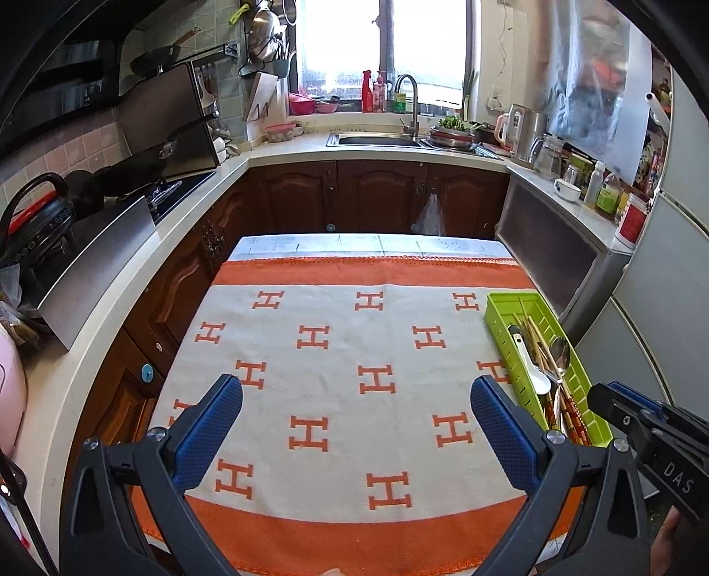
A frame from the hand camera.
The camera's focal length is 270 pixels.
What depth does the camera see the worktop located at column 355, row 242 at? (in inches)

23.7 inches

Seen from the camera, which is farther off, pixel column 332, row 474 or pixel column 513, row 441?

pixel column 332, row 474

Pixel column 506, row 273 farther than pixel column 438, row 397 by? (in inches)

7.8 inches

Depth reading at pixel column 429, row 448? (in inches)

10.9 inches

How far does the camera sit from pixel column 543, row 230? (in inches)

30.5 inches

Distance of pixel column 278, row 208 from the lens? (in inches)

41.7 inches

how far between pixel column 429, row 448 and the worktop located at column 355, row 242
(in inches)

17.9 inches

